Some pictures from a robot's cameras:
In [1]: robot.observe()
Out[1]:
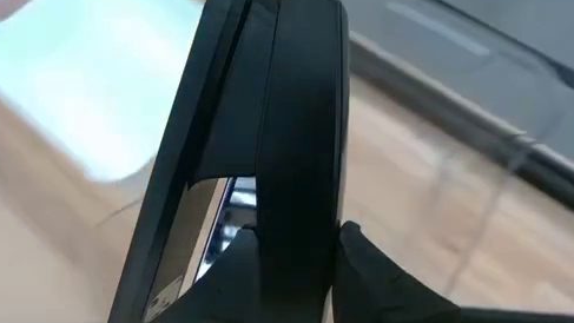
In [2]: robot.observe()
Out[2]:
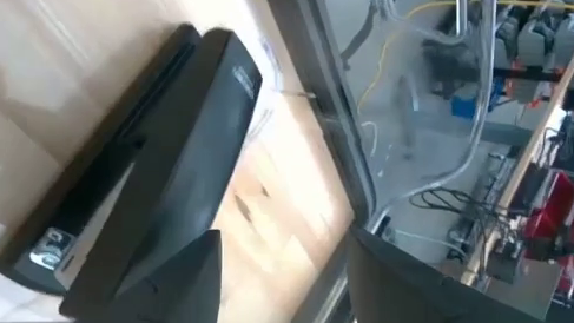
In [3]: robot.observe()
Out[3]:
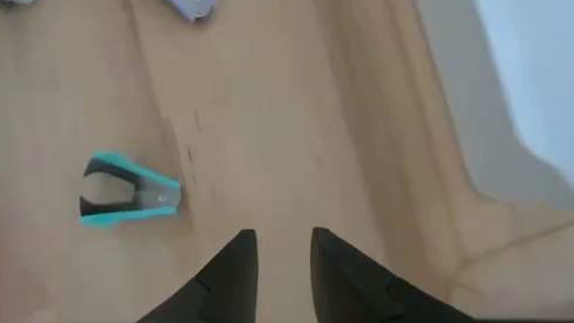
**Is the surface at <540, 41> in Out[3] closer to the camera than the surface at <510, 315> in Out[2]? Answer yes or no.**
no

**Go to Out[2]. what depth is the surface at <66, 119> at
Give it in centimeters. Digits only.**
13.6

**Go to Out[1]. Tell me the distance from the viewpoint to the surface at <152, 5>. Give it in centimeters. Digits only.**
32.9

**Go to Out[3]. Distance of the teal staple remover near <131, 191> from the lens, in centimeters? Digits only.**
22.2

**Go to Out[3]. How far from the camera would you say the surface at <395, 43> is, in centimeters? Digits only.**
26.1

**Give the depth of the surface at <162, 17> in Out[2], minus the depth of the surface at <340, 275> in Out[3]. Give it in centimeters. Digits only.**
7.8

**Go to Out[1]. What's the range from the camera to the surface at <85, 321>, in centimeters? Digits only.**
26.1

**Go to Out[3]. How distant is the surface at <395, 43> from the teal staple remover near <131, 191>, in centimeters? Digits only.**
19.3

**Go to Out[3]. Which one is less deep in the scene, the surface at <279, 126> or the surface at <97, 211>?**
surface at <97, 211>

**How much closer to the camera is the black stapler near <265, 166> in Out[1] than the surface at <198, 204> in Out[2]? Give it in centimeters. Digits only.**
4.2

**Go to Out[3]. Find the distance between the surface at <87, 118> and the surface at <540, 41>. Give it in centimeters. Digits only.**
29.9

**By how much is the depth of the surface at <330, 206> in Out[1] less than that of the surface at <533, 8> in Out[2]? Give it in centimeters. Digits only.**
237.4

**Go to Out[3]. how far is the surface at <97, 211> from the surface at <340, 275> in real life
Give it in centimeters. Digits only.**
16.9

